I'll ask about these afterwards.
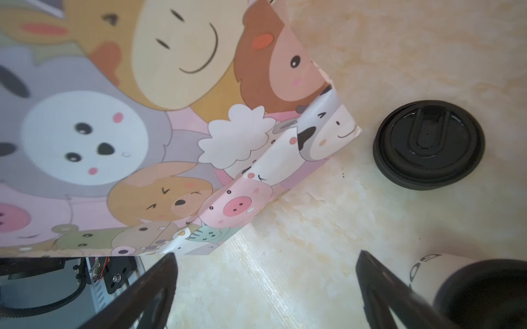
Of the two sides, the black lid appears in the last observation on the right.
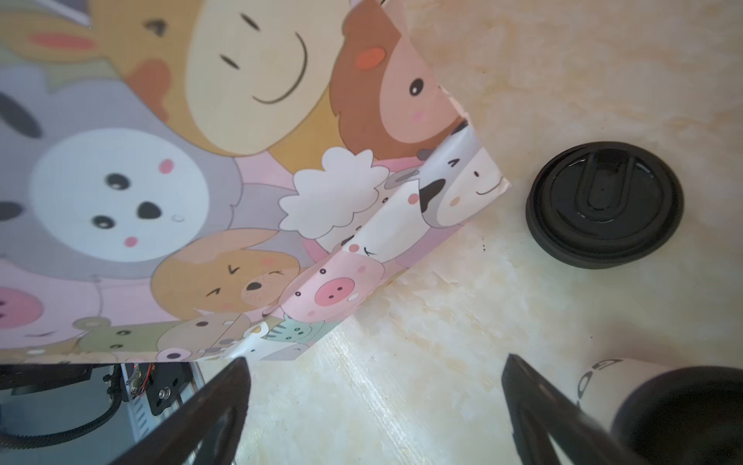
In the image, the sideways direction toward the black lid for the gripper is right.
